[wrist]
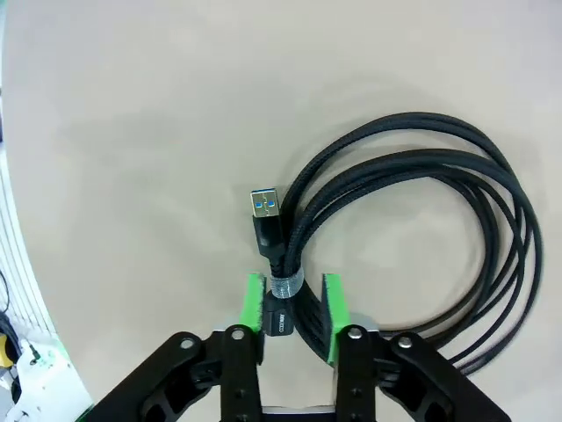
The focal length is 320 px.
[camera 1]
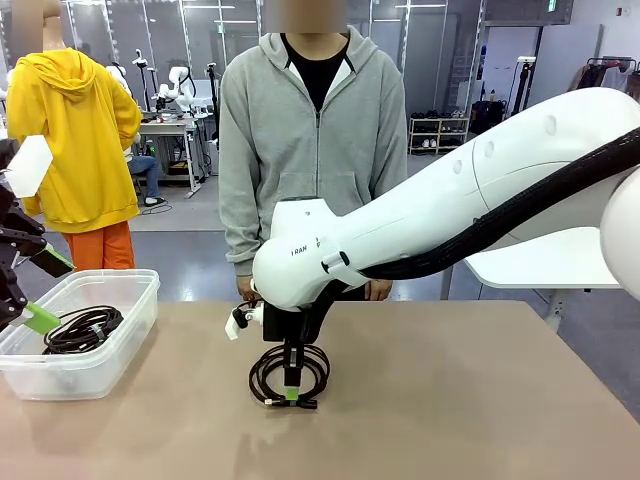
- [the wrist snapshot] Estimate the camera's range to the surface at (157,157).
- roughly 0.166 meters
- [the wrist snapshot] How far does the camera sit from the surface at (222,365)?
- roughly 0.093 meters
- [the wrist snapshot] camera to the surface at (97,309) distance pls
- roughly 0.220 meters
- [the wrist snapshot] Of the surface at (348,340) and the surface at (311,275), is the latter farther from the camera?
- yes
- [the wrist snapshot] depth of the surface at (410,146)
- roughly 0.146 meters
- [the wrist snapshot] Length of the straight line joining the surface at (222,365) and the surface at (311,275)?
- roughly 0.095 meters
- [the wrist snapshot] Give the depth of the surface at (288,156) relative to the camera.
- roughly 0.157 meters
